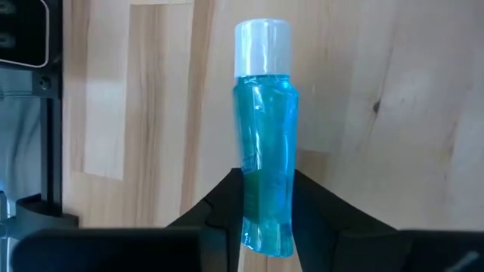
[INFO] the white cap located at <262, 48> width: 0.8 in
